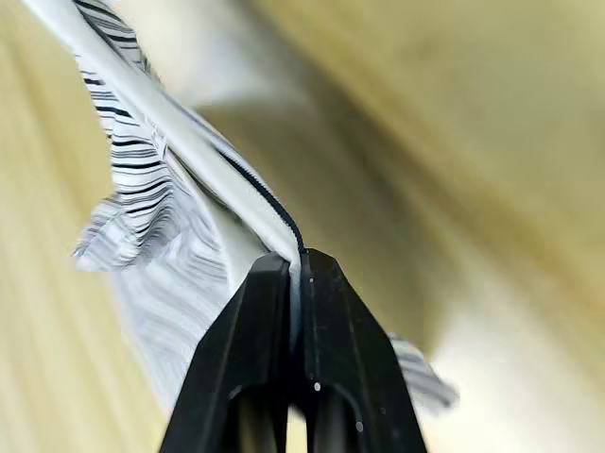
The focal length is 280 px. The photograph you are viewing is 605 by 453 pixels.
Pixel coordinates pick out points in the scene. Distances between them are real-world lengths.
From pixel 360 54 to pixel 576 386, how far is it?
0.231 m

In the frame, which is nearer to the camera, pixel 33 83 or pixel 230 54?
pixel 230 54

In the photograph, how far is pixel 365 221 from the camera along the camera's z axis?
0.194 metres

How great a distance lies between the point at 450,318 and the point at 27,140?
1.993 feet

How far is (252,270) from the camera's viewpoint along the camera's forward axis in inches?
2.96

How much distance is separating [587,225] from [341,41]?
0.184 meters

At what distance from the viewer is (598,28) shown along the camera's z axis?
0.445 ft

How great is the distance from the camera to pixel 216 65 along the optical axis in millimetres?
252

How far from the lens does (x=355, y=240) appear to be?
19.8cm

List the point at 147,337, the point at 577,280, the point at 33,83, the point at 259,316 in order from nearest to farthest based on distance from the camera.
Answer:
the point at 259,316 → the point at 577,280 → the point at 147,337 → the point at 33,83

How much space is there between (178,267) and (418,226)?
0.199m

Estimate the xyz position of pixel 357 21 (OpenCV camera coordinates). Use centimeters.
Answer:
(3.6, -14.9, 19.3)

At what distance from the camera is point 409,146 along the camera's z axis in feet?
0.592

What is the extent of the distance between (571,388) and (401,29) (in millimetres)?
227

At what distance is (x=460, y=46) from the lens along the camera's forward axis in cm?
16.5

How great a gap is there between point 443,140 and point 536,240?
0.245 feet

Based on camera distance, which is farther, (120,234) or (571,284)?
(120,234)

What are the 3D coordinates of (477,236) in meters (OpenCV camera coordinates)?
(0.100, -0.003, 0.164)

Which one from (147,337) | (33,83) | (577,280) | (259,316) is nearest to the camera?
(259,316)

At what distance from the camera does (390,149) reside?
185 mm

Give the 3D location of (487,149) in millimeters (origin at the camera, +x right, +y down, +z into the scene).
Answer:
(103, -52, 161)

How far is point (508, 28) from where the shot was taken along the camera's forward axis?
0.505 ft

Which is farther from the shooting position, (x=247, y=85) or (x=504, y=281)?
(x=247, y=85)
